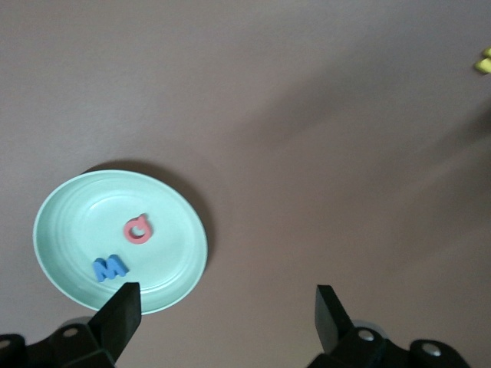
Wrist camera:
For the red letter versus the mint plate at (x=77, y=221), the item nearer the tool tip is the red letter.
